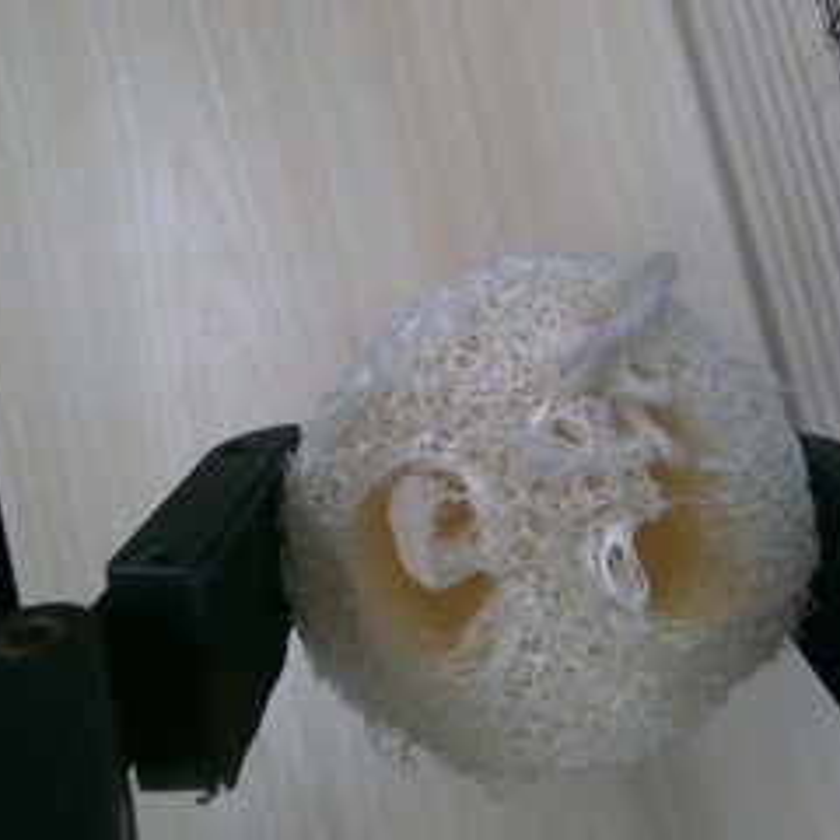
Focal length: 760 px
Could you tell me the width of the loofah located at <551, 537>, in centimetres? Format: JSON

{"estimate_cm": 5.2}

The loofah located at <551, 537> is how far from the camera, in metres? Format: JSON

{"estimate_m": 0.072}

